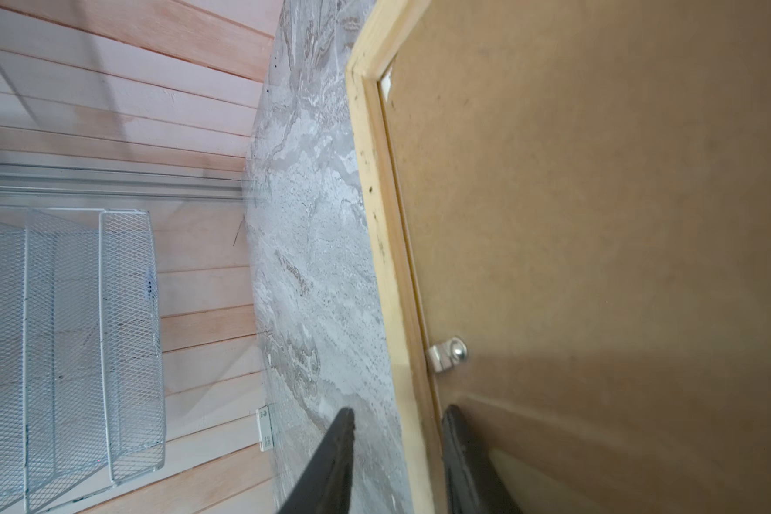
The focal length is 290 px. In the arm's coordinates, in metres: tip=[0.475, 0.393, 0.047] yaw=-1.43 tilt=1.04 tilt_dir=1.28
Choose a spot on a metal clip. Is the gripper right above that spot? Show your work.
Metal clip: at (449, 353)
Spot straight below the gripper: (428, 409)
Offset right in the picture ≈ 0.003 m
Offset up in the picture ≈ 0.019 m
Picture right, in the arm's axes = (cos(yaw), sin(yaw)) = (cos(-1.43), sin(-1.43)) = (0.140, -0.990)
Picture up, in the arm's axes = (-sin(yaw), cos(yaw)) = (0.990, 0.140)
Move = offset right × picture right + offset up × picture up = 0.003 × (0.140, -0.990) + 0.019 × (0.990, 0.140) = (0.019, 0.000) m
New position = tip + move = (0.475, 0.393) + (0.019, 0.000) = (0.494, 0.393) m
Length of the move = √(0.019² + 0.000²) = 0.019 m
Lined up (within 0.02 m)? 0.019 < 0.02, so yes
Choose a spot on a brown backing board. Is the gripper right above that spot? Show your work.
Brown backing board: at (611, 142)
Spot straight below the gripper: (428, 409)
Offset right in the picture ≈ 0.047 m
Offset up in the picture ≈ 0.076 m
Picture right, in the arm's axes = (cos(yaw), sin(yaw)) = (cos(-1.43), sin(-1.43)) = (0.140, -0.990)
Picture up, in the arm's axes = (-sin(yaw), cos(yaw)) = (0.990, 0.140)
Move = offset right × picture right + offset up × picture up = 0.047 × (0.140, -0.990) + 0.076 × (0.990, 0.140) = (0.082, -0.036) m
New position = tip + move = (0.475, 0.393) + (0.082, -0.036) = (0.557, 0.357) m
Length of the move = √(0.082² + (-0.036)²) = 0.090 m
Lined up (within 0.02 m)? 0.090 ≥ 0.02, so no
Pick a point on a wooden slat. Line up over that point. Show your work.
Wooden slat: at (65, 44)
Spot straight below the gripper: (428, 409)
Offset right in the picture ≈ -0.338 m
Offset up in the picture ≈ 0.221 m
Picture right, in the arm's axes = (cos(yaw), sin(yaw)) = (cos(-1.43), sin(-1.43)) = (0.140, -0.990)
Picture up, in the arm's axes = (-sin(yaw), cos(yaw)) = (0.990, 0.140)
Move = offset right × picture right + offset up × picture up = -0.338 × (0.140, -0.990) + 0.221 × (0.990, 0.140) = (0.171, 0.366) m
New position = tip + move = (0.475, 0.393) + (0.171, 0.366) = (0.646, 0.759) m
Length of the move = √(0.171² + 0.366²) = 0.404 m
Lined up to begin with (within 0.02 m)? 0.404 ≥ 0.02, so no
